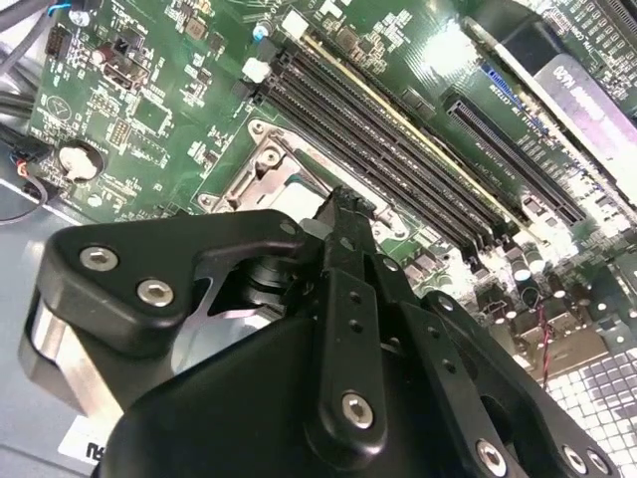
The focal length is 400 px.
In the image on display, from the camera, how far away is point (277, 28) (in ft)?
0.517

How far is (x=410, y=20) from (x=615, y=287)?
0.176 m

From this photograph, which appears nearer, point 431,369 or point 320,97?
point 431,369

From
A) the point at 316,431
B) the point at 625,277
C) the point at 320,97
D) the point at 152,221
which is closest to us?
the point at 316,431

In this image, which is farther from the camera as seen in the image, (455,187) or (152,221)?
(455,187)

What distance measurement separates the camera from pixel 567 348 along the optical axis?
0.737 ft

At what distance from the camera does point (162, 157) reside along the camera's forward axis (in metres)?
0.207

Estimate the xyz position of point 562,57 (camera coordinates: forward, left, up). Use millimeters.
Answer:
(93, -59, 43)

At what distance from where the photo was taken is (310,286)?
109 mm

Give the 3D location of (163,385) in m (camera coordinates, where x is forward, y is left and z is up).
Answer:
(0.061, 0.024, -0.023)

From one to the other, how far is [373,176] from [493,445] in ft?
0.473

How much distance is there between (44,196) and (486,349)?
9.10 inches

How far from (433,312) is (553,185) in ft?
0.365

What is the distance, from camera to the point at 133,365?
0.224 ft

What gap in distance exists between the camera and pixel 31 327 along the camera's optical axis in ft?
0.244

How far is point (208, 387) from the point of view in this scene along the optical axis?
0.063 metres

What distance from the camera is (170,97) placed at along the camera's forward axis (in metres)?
0.186

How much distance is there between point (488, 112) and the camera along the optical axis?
171 millimetres

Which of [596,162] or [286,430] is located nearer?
[286,430]

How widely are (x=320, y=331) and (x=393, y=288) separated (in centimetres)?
3.8

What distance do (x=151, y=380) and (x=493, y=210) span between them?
182mm

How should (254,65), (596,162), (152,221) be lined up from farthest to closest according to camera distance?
(254,65) → (596,162) → (152,221)

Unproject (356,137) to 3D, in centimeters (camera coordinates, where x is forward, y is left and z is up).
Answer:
(18.3, -1.9, 4.6)
